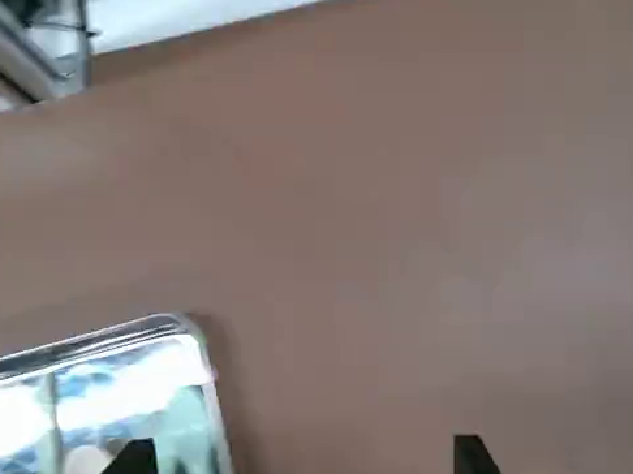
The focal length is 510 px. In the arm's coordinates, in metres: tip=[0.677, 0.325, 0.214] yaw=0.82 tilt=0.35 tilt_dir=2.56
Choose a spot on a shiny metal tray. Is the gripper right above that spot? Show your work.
Shiny metal tray: pixel (25, 426)
Going straight down, the gripper lands at: (345, 405)
Error right in the picture ≈ -0.233 m
Error up in the picture ≈ -0.014 m
Picture right, in the arm's axes = (cos(yaw), sin(yaw)) = (cos(0.82), sin(0.82)) = (0.682, 0.731)
Picture up, in the arm's axes = (-sin(yaw), cos(yaw)) = (-0.731, 0.682)
Move = error right × picture right + error up × picture up = -0.233 × (0.682, 0.731) + (-0.014) × (-0.731, 0.682) = (-0.149, -0.180) m
New position = tip + move = (0.677, 0.325) + (-0.149, -0.180) = (0.528, 0.145) m
Distance to move = √((-0.149)² + (-0.180)²) = 0.234 m
Lined up (within 0.02 m)? 0.234 ≥ 0.02, so no
